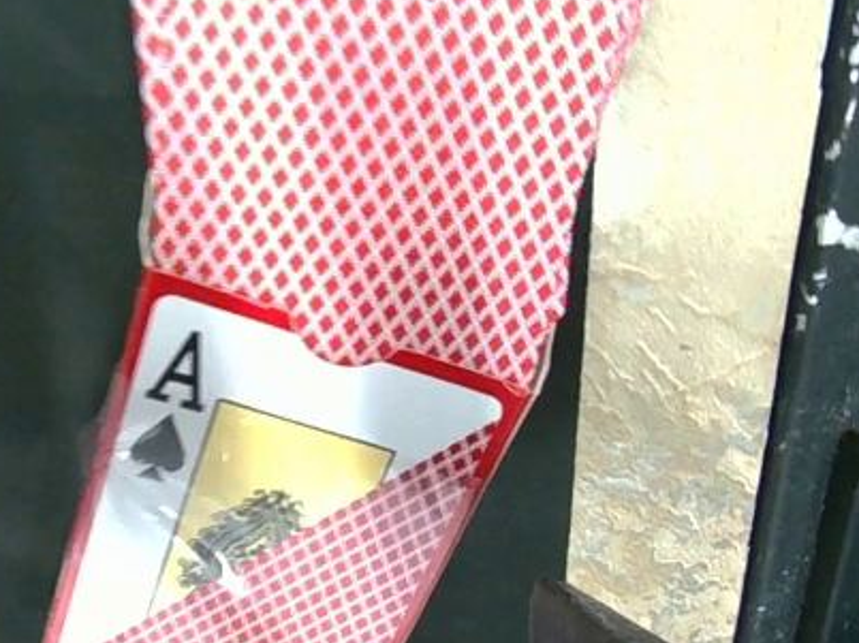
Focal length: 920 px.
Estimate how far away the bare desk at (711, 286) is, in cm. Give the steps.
Physical span ~ 3.7 cm
Endpoints: (593, 268), (787, 299)
Span in pixels = sqrt((787 - 593)**2 + (299 - 268)**2) = 196 px
Depth = focal length * physical span / span in pixels = 920 * 3.7 / 196 = 17.4 cm
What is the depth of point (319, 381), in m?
0.15
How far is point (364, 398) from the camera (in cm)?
15.1
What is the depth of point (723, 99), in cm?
14.9
